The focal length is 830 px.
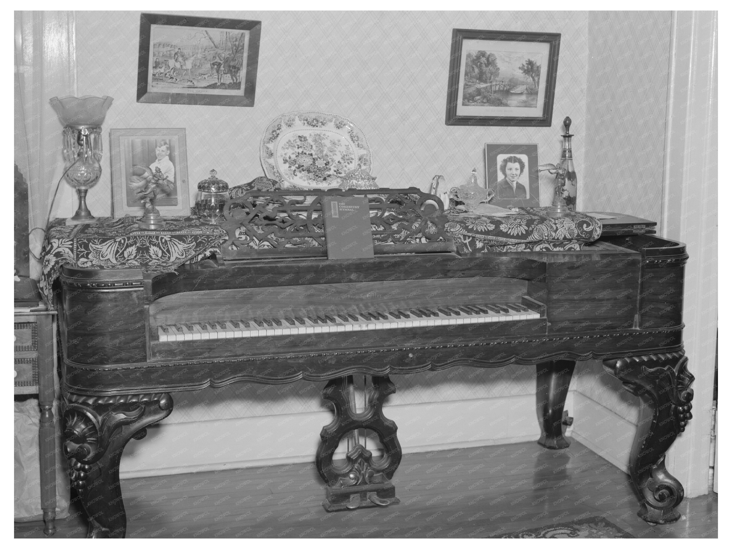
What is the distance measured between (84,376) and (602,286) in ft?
5.79

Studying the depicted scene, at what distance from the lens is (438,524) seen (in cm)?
314

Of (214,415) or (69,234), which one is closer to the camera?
(69,234)

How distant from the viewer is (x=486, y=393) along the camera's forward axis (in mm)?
3918

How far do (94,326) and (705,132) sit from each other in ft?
7.58

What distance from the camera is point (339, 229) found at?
2789 mm

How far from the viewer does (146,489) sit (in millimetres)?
3439

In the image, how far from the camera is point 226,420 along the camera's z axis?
11.8 ft

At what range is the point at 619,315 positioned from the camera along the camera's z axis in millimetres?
2971

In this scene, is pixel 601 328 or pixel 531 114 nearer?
pixel 601 328

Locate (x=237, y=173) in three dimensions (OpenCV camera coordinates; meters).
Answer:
(-0.54, -0.42, 3.48)

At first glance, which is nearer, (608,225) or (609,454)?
(608,225)

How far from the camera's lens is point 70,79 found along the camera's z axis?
3172mm

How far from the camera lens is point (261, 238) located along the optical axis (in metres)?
2.72

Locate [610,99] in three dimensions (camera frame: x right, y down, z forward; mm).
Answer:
(1079, -770, 3662)

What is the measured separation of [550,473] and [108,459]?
76.2 inches

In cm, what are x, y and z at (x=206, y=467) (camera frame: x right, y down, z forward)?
(-70, 84, 362)

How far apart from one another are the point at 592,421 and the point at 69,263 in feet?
8.13

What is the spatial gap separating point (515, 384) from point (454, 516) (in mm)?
930

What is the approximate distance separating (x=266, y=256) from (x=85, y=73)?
1.17 meters

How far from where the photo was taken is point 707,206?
10.5 feet
